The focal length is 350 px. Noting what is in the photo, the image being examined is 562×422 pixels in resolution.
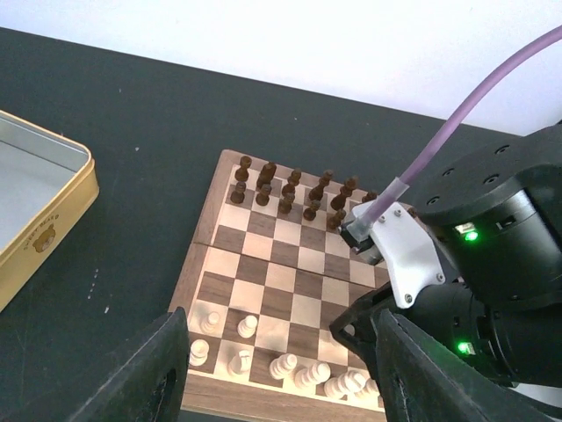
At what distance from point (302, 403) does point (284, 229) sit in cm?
17.4

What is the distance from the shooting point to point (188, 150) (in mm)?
449

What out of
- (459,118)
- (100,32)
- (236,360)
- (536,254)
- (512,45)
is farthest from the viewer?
(512,45)

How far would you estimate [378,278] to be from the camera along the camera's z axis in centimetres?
39.0

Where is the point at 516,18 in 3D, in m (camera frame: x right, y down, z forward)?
(0.387, -0.321, 0.563)

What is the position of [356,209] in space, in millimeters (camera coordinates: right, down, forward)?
(54, -2, 248)

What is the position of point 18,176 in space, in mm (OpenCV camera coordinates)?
(-274, -38, 353)

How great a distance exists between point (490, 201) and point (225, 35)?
1.713 ft

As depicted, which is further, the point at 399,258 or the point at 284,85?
the point at 284,85

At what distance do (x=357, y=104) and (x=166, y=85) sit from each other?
0.336 m

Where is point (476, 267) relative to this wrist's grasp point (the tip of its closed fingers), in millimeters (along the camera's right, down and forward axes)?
(86, -9, 56)

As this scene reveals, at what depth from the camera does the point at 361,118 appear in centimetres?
61.0

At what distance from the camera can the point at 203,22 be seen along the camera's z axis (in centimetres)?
52.2

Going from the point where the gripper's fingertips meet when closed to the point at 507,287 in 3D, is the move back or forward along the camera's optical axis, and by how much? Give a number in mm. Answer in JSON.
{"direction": "forward", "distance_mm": 51}

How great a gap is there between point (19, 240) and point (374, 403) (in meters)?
0.336

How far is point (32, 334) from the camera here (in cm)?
28.6

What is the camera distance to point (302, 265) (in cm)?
37.1

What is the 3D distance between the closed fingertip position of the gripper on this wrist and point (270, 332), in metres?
0.238

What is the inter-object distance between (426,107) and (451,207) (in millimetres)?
636

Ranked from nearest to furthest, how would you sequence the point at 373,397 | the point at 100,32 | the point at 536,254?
the point at 536,254
the point at 373,397
the point at 100,32

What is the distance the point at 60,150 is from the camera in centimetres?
35.1

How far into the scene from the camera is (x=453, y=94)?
0.680 m

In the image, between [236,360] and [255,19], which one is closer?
[236,360]

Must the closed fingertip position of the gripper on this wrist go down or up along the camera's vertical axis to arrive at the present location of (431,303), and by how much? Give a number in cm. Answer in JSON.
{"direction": "down", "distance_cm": 2.3}

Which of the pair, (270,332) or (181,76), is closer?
(270,332)

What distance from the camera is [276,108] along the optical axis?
553 mm

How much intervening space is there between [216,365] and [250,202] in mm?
179
